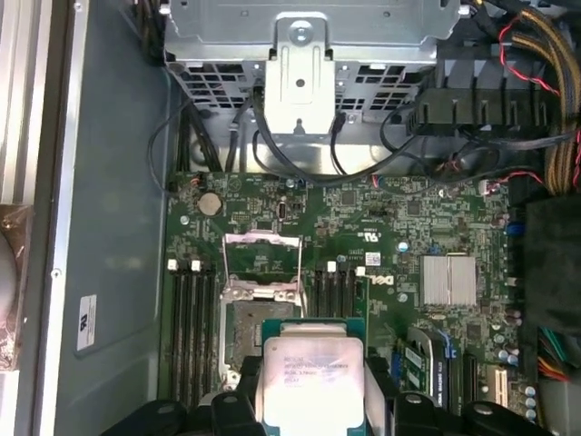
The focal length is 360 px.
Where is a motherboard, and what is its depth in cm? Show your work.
Location: (263, 247)
Opposite edges: (163, 285), (510, 299)
Apparent size = sqrt((510 - 163)^2 + (299 - 285)^2) = 347 px
Actual size: about 30.6 cm
Depth = focal length * actual size / apparent size = 360 * 30.6 / 347 = 31.7 cm
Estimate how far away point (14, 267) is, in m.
0.339
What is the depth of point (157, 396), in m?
0.313
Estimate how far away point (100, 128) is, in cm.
20.9
